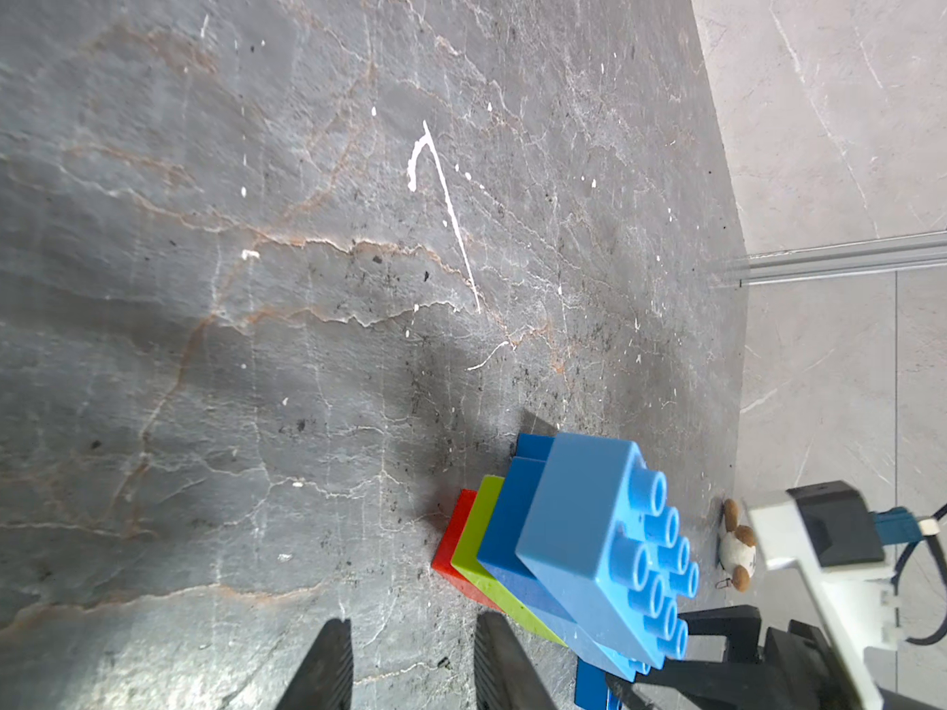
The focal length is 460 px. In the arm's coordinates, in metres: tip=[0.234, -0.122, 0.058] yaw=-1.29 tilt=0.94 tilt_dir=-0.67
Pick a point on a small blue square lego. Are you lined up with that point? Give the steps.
Small blue square lego: pixel (594, 697)
Spot straight below the gripper: (288, 586)
Offset right in the picture ≈ 0.197 m
Offset up in the picture ≈ -0.113 m
Picture right, in the arm's axes = (cos(yaw), sin(yaw)) = (cos(-1.29), sin(-1.29)) = (0.277, -0.961)
Picture up, in the arm's axes = (-sin(yaw), cos(yaw)) = (0.961, 0.277)
Move = offset right × picture right + offset up × picture up = 0.197 × (0.277, -0.961) + (-0.113) × (0.961, 0.277) = (-0.054, -0.221) m
Goal = tip + move = (0.234, -0.122) + (-0.054, -0.221) = (0.180, -0.343) m
Distance to move = √((-0.054)² + (-0.221)²) = 0.228 m
Lined up (within 0.02 m)? 0.228 ≥ 0.02, so no
